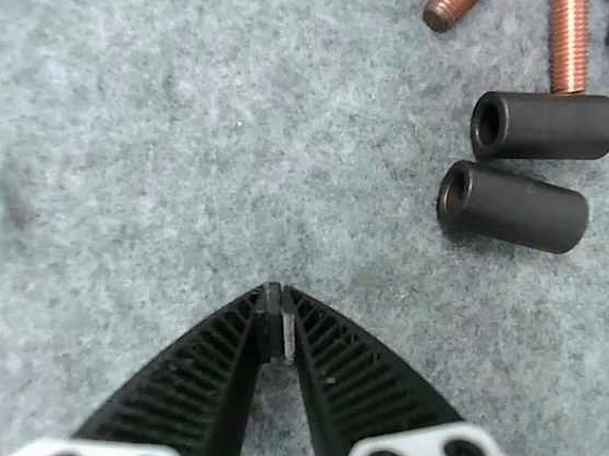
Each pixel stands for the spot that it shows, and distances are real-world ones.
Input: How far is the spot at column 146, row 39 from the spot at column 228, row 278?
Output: 7.5 cm
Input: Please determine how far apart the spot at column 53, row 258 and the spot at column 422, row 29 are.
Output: 13.0 cm
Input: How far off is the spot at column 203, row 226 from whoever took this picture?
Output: 14.5 cm
